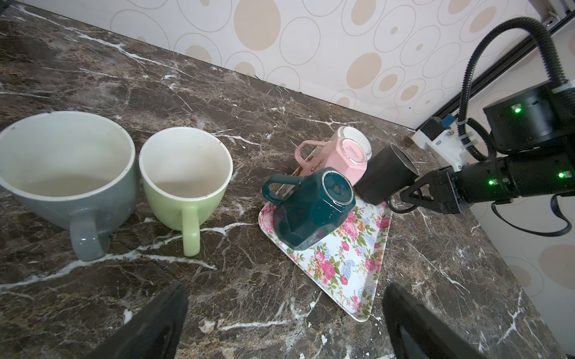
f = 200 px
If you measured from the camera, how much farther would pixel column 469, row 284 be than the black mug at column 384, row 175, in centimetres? 7.5
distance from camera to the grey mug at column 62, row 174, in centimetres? 19.5
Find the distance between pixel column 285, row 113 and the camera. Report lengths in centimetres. 48.4
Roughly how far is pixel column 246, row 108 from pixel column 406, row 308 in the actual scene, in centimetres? 42.4
